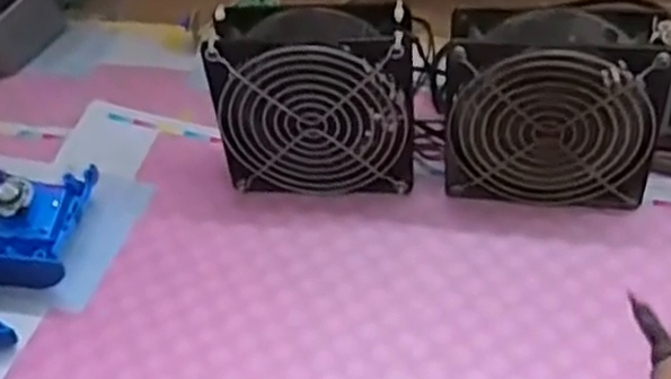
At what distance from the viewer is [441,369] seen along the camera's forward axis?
0.425 meters

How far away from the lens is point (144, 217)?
1.706 feet

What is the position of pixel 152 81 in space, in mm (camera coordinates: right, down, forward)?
(-149, -88, 643)

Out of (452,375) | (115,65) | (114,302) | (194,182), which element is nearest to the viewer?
(452,375)

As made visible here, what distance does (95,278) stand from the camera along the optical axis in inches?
19.11

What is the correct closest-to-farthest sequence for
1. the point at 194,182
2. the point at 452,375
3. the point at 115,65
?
1. the point at 452,375
2. the point at 194,182
3. the point at 115,65

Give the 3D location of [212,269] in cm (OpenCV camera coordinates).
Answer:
(-7.4, 4.8, 48.0)

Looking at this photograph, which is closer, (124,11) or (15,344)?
(15,344)

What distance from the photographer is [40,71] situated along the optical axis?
0.639 meters

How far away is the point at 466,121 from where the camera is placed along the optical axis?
0.461m

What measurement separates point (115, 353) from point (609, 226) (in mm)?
299

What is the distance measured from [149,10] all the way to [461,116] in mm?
344

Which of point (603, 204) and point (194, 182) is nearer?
point (603, 204)

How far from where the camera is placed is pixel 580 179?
1.560 ft

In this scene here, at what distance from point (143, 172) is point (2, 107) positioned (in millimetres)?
152

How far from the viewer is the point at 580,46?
423 millimetres

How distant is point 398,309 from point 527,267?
80 millimetres

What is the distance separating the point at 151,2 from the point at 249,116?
25.8 cm

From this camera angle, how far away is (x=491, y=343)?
1.412ft

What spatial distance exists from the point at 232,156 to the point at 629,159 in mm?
239

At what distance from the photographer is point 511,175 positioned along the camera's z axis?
0.483m

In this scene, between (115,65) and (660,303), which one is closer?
(660,303)

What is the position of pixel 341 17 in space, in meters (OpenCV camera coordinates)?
(0.003, -0.101, 0.464)
